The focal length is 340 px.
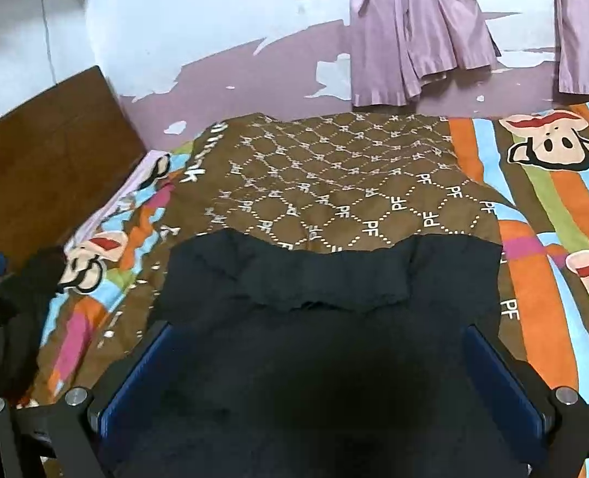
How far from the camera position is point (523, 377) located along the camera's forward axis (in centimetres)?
7.2

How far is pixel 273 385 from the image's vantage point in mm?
346

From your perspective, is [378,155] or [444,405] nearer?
[444,405]

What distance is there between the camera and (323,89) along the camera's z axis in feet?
3.549

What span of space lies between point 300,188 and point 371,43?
22.01 inches

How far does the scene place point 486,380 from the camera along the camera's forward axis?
8.7 centimetres

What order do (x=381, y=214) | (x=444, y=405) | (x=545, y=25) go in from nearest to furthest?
(x=444, y=405) → (x=381, y=214) → (x=545, y=25)

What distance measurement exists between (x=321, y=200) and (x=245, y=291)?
0.283 m

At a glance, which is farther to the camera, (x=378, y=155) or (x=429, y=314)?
(x=378, y=155)

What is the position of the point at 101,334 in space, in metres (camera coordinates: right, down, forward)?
(-0.396, 0.195, 0.583)

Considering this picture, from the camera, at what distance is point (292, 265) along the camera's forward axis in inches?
19.04

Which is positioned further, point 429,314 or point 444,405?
point 429,314

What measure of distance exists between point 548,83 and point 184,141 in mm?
1455

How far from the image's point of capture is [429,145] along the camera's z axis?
28.81 inches

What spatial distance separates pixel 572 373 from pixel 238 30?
1.263m

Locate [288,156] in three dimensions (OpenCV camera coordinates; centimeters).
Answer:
(-1.8, -22.2, 88.3)

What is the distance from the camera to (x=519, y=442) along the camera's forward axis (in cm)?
6.1

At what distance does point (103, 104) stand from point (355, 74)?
99.0 cm

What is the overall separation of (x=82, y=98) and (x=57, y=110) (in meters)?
0.139

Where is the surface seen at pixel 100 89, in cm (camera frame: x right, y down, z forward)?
(-80.5, -59.6, 110.6)

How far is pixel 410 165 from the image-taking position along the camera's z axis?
635 millimetres

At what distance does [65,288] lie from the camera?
2.268ft

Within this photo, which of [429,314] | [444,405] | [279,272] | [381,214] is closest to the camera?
[444,405]
